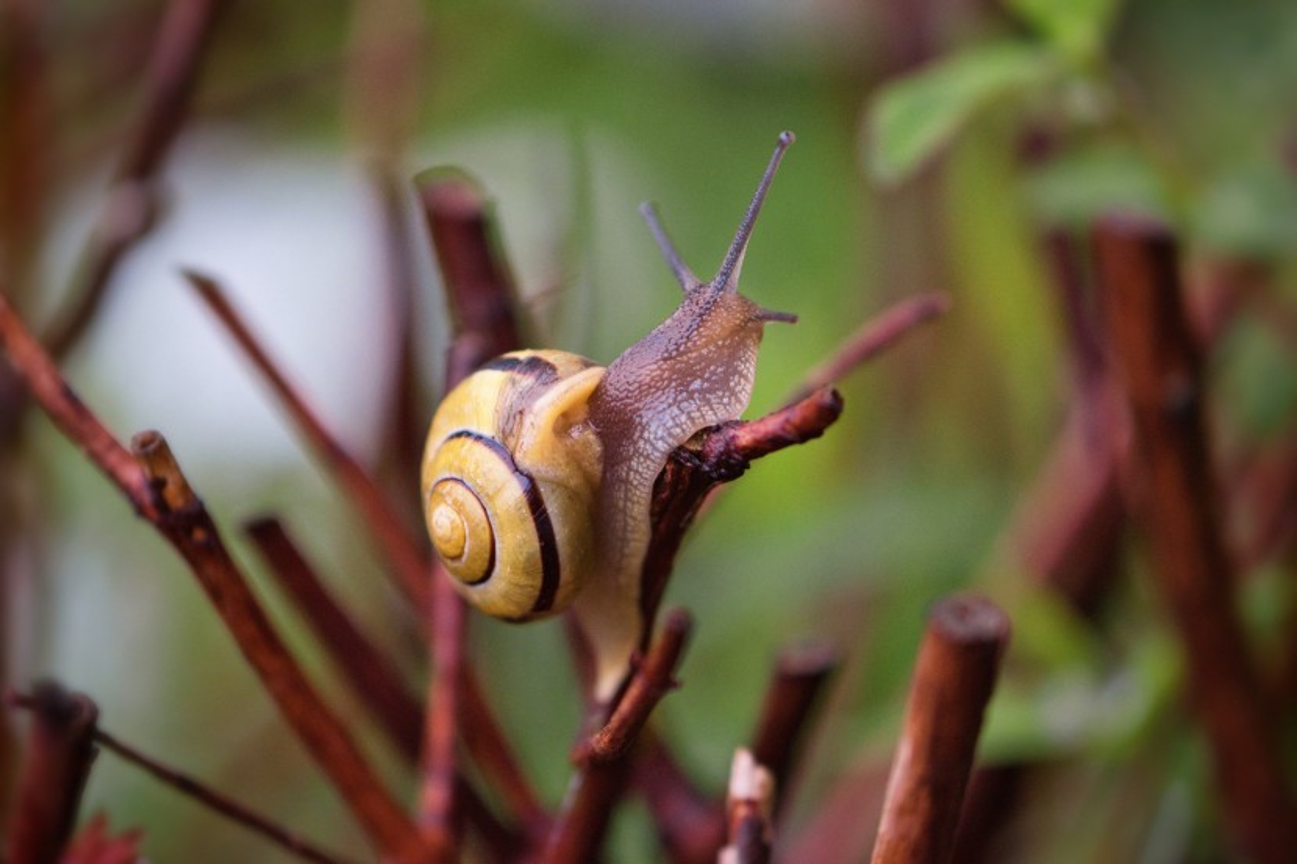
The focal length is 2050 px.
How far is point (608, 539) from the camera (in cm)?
15.0
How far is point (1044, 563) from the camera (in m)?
0.239
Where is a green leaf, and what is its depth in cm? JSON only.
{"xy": [946, 102], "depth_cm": 19.0}
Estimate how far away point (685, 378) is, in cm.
15.6
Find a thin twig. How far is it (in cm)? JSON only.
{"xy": [388, 541], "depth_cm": 17.0}
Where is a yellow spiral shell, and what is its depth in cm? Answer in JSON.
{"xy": [516, 483], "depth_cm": 14.8}
